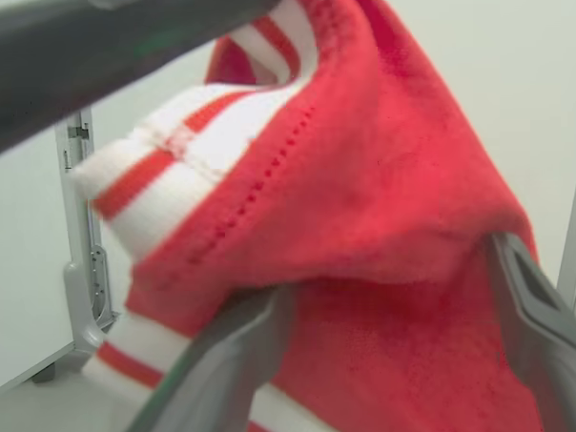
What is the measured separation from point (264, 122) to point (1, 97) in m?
0.042

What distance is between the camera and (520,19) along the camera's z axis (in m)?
0.691

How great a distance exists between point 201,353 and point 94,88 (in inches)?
1.98

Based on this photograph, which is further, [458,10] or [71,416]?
[71,416]

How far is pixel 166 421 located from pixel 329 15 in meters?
0.077

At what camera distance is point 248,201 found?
8.3cm

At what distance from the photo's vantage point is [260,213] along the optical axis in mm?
82

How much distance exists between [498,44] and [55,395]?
1.063m

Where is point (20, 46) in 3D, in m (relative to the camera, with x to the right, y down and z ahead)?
(-0.043, -0.028, 0.083)

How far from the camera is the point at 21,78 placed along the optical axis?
0.278 feet

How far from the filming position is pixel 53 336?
989mm

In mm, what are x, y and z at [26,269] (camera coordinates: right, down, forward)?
(-455, 94, 916)

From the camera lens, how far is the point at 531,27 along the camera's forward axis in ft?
2.253

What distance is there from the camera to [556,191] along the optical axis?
2.399 ft

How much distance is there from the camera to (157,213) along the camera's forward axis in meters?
0.085

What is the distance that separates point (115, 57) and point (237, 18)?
0.024 metres

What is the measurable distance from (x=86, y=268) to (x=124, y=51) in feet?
3.361

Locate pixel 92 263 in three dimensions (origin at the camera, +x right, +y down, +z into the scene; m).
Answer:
(-0.415, 0.104, 1.106)

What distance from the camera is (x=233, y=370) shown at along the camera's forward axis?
79 mm
